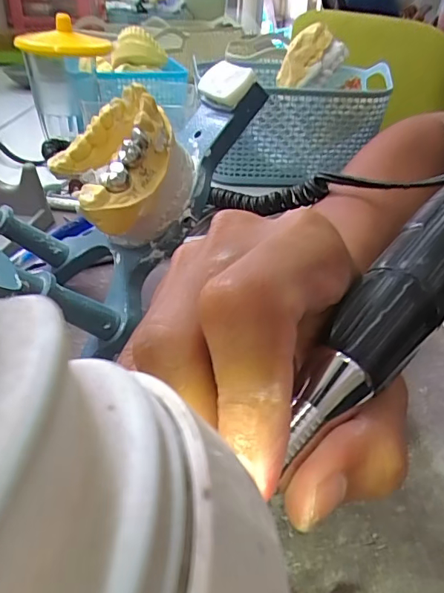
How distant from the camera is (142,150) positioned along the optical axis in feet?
0.618

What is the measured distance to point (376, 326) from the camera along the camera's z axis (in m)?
0.126

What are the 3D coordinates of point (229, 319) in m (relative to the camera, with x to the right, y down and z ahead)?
(0.001, 0.005, 0.098)

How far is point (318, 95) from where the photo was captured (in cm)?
36.9

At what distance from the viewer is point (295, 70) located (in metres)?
0.373

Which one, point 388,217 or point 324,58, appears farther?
point 324,58

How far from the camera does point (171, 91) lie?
0.498 metres

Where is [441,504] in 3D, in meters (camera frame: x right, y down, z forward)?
(0.078, 0.074, 0.167)

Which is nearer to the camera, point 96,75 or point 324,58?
point 324,58

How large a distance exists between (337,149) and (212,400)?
1.112 ft

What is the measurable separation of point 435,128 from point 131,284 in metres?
0.244

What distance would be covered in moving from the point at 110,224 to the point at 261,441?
117mm

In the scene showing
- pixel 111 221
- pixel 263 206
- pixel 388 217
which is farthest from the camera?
pixel 263 206

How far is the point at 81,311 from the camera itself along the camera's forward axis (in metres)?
0.192

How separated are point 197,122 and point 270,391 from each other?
0.165 m

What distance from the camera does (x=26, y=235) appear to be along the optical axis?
23.7 centimetres

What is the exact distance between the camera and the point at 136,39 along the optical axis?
1.761 ft

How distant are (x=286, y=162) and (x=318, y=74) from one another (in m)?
0.070

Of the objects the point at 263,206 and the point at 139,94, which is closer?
the point at 139,94

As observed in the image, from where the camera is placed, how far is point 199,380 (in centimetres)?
10.8

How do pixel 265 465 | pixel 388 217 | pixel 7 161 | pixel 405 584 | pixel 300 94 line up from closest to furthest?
pixel 265 465 < pixel 405 584 < pixel 388 217 < pixel 300 94 < pixel 7 161

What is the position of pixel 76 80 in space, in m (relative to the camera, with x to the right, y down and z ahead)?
(-0.143, -0.212, 0.463)
